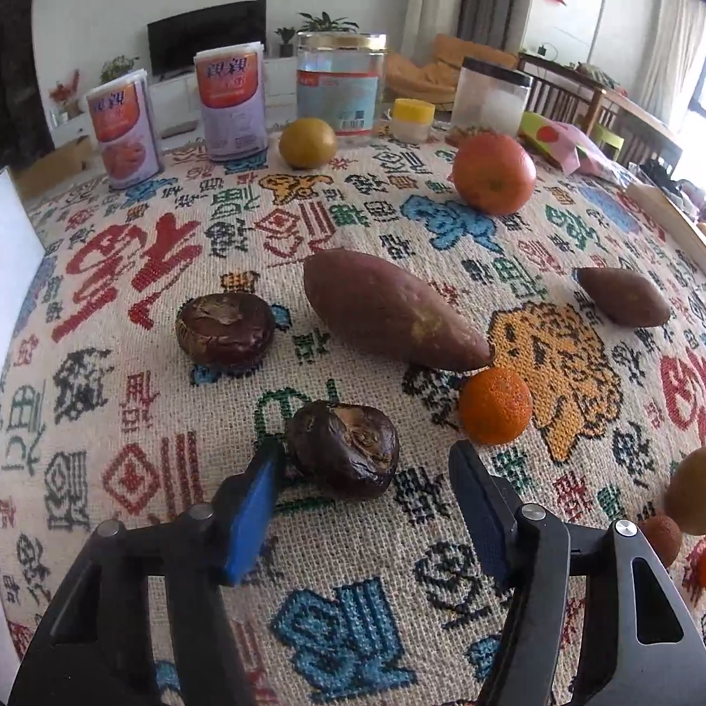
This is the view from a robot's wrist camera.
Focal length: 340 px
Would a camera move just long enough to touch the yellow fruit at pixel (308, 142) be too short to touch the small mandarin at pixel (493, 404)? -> No.
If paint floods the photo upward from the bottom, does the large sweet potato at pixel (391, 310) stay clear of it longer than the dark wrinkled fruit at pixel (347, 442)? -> Yes.
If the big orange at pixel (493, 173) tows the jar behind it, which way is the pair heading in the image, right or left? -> Right.
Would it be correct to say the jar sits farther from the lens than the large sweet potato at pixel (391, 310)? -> Yes.
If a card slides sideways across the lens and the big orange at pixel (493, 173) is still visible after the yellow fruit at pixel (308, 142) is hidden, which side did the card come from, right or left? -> Left.
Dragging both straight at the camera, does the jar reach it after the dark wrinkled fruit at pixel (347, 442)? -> Yes.
